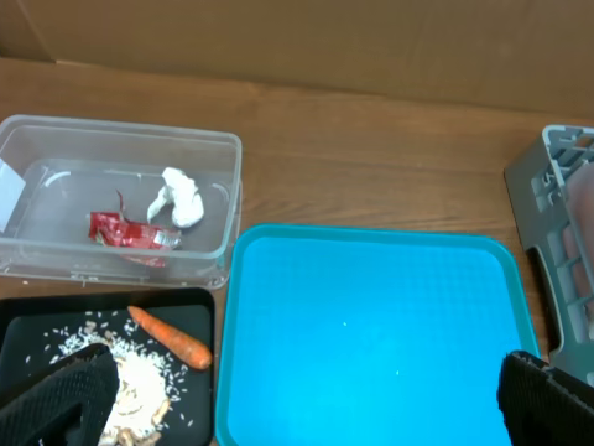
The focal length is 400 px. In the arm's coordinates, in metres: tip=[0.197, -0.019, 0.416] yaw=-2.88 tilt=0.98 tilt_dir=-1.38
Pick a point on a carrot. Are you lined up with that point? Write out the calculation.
Carrot: pixel (182, 345)
Where the gripper would land if lowered vertically: (263, 433)
Error right in the image ≈ -0.103 m
Error up in the image ≈ 0.092 m
Image right, in the arm's axes = (cos(yaw), sin(yaw)) = (cos(-2.88), sin(-2.88)) = (-0.966, -0.259)
Image up, in the arm's axes = (-sin(yaw), cos(yaw)) = (0.259, -0.966)
Move = error right × image right + error up × image up = -0.103 × (-0.966, -0.259) + 0.092 × (0.259, -0.966) = (0.123, -0.062) m
Goal = tip + move = (0.197, -0.019) + (0.123, -0.062) = (0.320, -0.081) m
Distance to move = √(0.123² + (-0.062)²) = 0.138 m
Lined up (within 0.02 m)? 0.138 ≥ 0.02, so no
